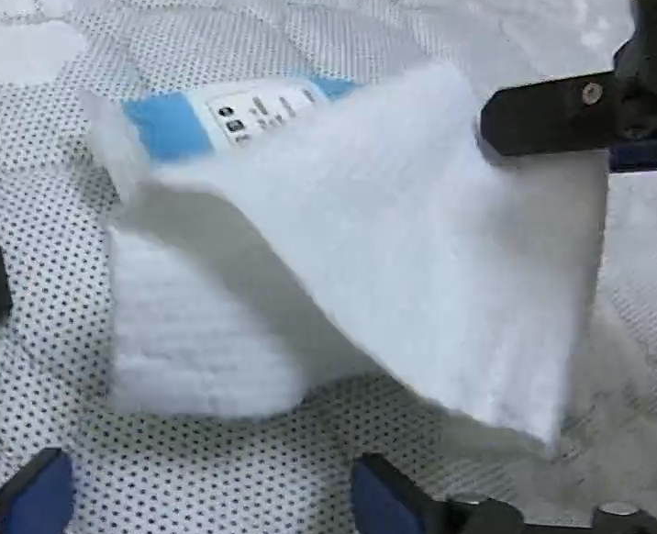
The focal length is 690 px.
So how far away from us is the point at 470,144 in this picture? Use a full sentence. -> The point at 470,144 lies at roughly 178 mm from the camera.
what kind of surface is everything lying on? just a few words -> white fabric with small dark dots
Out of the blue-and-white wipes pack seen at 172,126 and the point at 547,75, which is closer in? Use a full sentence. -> Looking at the blue-and-white wipes pack seen at 172,126 and the point at 547,75, the camera sits closer to the blue-and-white wipes pack seen at 172,126.
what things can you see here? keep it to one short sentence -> a white cloth or wipe, a blue and white plastic packet, and black and blue gripper parts on a dotted white fabric.
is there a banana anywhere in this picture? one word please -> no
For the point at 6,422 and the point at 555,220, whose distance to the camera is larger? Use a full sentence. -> Given the point at 6,422 and the point at 555,220, the farther one from the lens is the point at 555,220.
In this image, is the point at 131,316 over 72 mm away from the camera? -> yes
